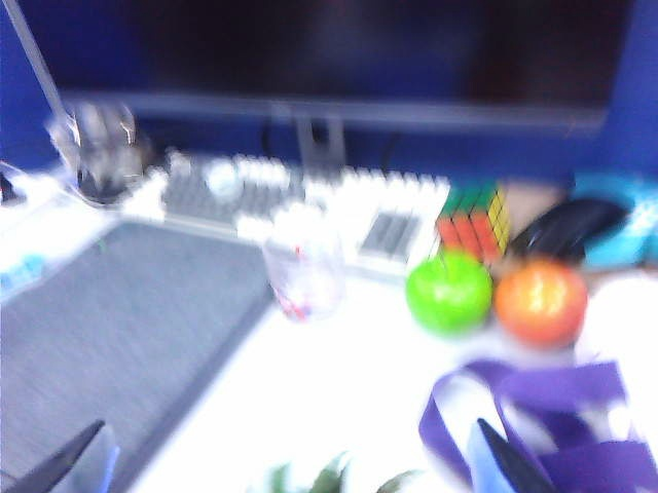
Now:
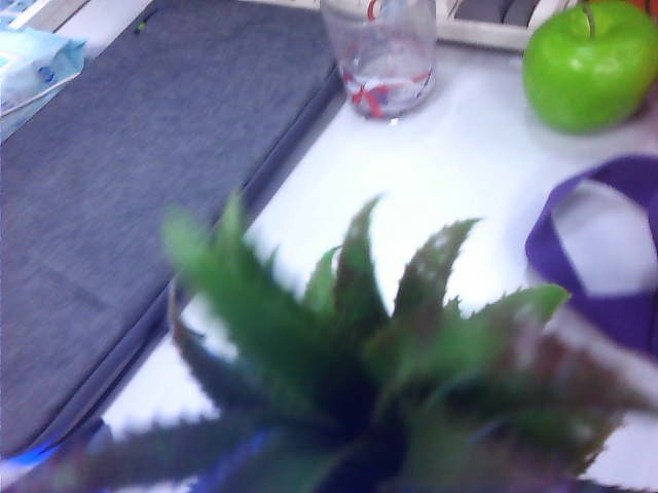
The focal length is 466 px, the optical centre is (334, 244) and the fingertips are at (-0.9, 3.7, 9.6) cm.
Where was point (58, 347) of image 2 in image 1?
out of view
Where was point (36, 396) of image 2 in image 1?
out of view
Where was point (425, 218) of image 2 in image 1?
[340, 398]
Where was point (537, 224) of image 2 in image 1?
[426, 410]
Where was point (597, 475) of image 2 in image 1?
out of view
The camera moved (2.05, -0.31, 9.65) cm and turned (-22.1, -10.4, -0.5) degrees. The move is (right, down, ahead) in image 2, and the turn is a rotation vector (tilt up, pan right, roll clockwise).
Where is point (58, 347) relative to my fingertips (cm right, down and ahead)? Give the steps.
Same point in image 1: out of view, so can't triangulate
Depth by eye ~ 30.2 cm
Right of the camera = (x - centre x) * depth / focal length = (58 - 334) * 30.2 / 466 = -17.9 cm
Down from the camera = (y - centre y) * depth / focal length = (347 - 244) * 30.2 / 466 = 6.7 cm
Offset = (right, down, depth) - fingertips = (-17.9, 6.7, 30.2) - (-0.9, 3.7, 9.6) = (-17.0, 3.0, 20.6) cm
Between the fingers? no
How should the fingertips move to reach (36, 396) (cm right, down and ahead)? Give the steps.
Same point in image 1: out of view, so can't triangulate
Depth by eye ~ 28.5 cm
Right of the camera = (x - centre x) * depth / focal length = (36 - 334) * 28.5 / 466 = -18.2 cm
Down from the camera = (y - centre y) * depth / focal length = (396 - 244) * 28.5 / 466 = 9.3 cm
Offset = (right, down, depth) - fingertips = (-18.2, 9.3, 28.5) - (-0.9, 3.7, 9.6) = (-17.3, 5.6, 18.9) cm
Between the fingers? no
